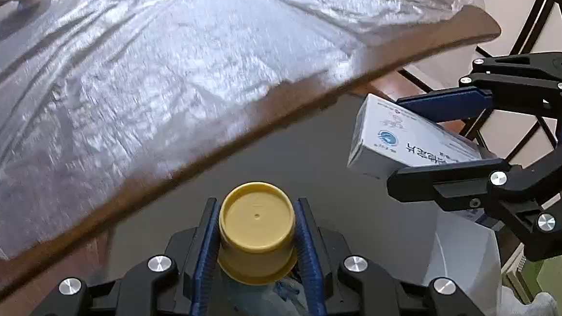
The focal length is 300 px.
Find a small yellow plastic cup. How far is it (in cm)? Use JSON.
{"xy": [257, 221], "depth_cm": 8.7}
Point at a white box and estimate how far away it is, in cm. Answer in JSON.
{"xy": [392, 138], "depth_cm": 12.7}
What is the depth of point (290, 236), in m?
0.088
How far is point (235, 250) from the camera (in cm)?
8.5
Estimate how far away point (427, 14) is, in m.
0.242
